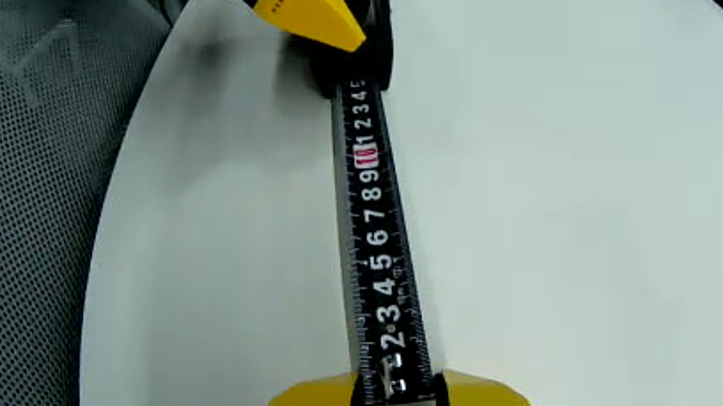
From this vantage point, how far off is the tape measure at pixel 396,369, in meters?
0.115 m
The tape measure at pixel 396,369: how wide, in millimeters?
24 mm
